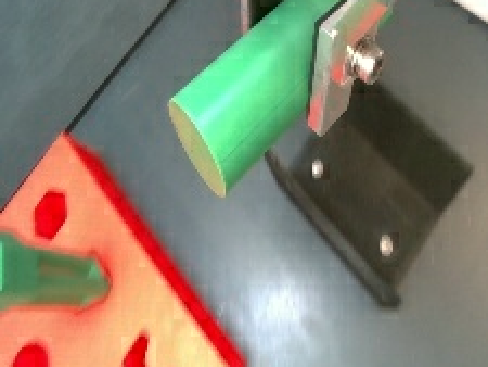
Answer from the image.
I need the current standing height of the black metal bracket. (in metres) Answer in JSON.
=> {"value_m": 0.064}
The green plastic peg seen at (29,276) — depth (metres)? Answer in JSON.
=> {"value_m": 0.196}
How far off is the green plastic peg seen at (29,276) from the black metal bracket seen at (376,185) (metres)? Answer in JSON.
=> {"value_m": 0.257}
